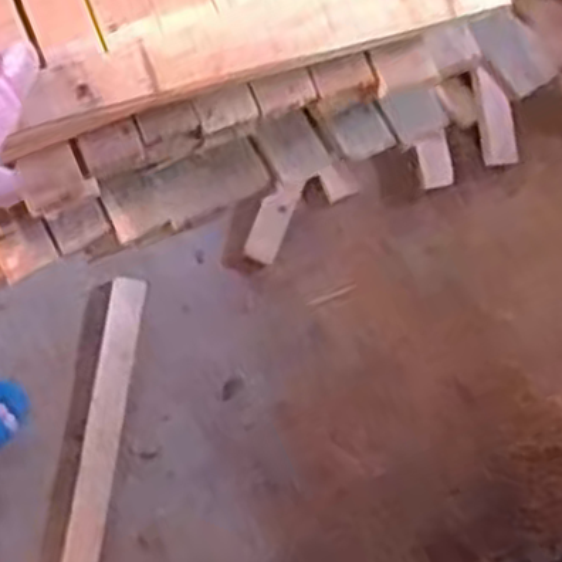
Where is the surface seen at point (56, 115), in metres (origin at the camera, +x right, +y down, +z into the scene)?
(-0.148, -0.109, 0.641)

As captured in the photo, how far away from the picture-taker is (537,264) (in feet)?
4.764

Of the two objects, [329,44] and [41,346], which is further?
[41,346]

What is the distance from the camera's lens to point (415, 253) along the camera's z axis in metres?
1.424

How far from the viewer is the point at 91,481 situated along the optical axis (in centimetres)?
125.1

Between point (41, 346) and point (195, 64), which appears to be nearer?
point (195, 64)

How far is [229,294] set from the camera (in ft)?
4.244

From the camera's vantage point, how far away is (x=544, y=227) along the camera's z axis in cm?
146.3

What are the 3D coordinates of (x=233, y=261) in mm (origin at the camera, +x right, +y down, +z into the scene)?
(-62, -25, 1297)

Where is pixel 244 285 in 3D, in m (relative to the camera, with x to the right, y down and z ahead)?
(-0.047, 0.006, 1.295)

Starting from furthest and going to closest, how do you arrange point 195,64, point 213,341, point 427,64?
point 213,341 > point 427,64 > point 195,64

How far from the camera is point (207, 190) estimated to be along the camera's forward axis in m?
0.771

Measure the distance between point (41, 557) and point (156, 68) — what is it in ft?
2.540

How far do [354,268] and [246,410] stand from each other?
26.0 centimetres

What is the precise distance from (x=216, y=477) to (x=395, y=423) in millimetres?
254

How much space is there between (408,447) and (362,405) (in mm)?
79

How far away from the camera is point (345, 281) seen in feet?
4.572

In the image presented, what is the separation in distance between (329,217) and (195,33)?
73.1 cm

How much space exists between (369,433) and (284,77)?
2.394 ft

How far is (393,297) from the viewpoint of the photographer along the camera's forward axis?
140.9 cm

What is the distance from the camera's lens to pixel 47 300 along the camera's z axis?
1.293 m

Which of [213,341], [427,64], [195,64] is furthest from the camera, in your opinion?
[213,341]

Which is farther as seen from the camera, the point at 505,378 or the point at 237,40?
the point at 505,378
